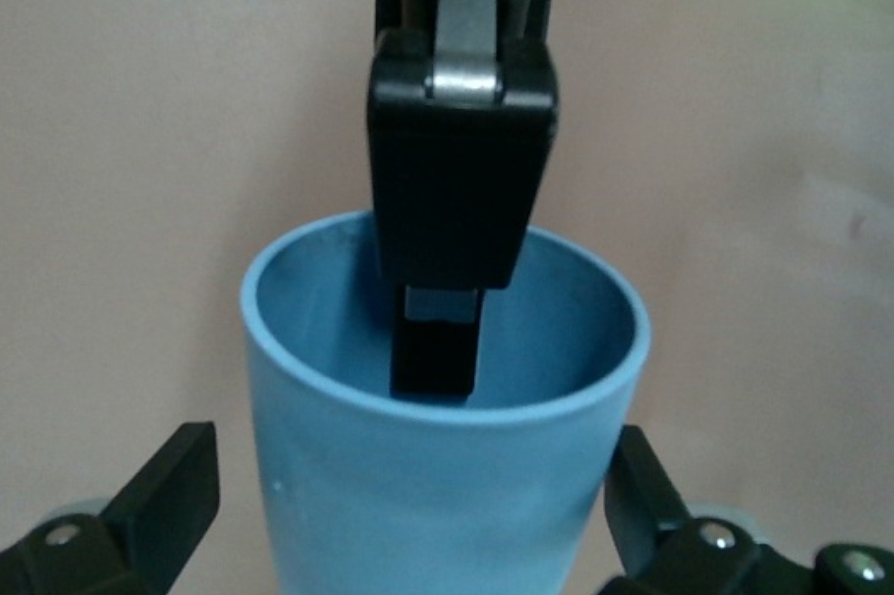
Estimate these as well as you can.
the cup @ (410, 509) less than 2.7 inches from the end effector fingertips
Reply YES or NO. YES.
